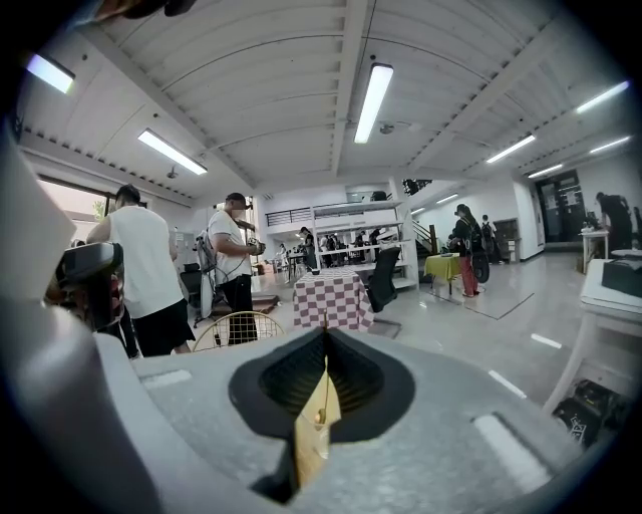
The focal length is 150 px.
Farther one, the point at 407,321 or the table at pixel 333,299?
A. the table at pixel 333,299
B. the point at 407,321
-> B
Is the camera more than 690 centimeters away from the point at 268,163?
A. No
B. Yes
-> A
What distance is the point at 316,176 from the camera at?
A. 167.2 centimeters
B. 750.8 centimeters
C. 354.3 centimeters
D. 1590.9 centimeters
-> C
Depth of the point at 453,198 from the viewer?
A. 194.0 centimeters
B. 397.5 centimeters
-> B
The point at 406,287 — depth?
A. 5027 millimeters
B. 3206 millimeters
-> B
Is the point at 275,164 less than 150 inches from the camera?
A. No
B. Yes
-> B
